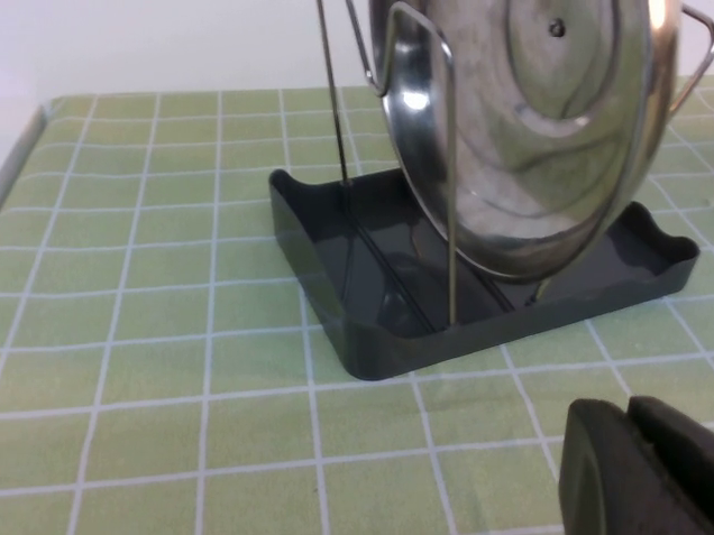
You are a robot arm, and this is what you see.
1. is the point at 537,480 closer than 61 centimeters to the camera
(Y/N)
Y.
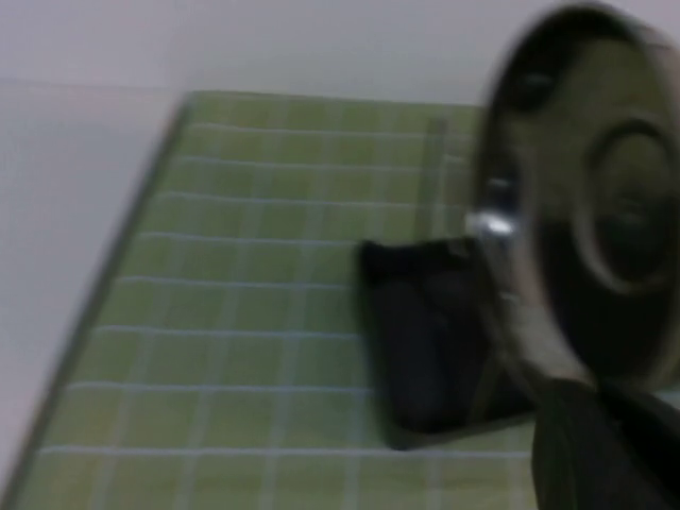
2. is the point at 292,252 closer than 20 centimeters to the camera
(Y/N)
N.
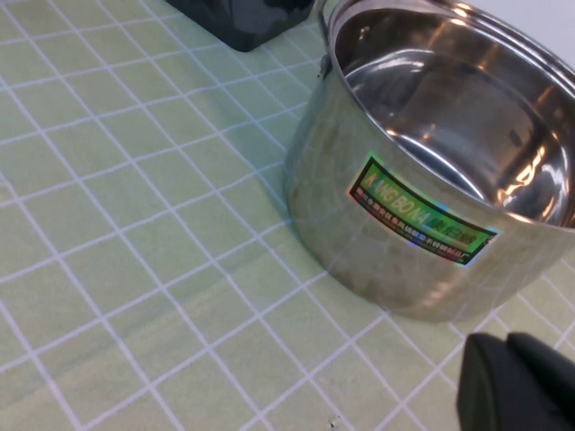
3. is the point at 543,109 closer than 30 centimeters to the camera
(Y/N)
N.
